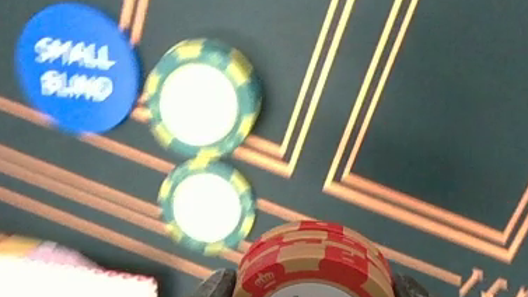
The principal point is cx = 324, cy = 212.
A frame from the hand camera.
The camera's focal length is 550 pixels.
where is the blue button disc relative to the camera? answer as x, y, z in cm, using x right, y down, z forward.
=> (-9.4, -5.6, 20.8)
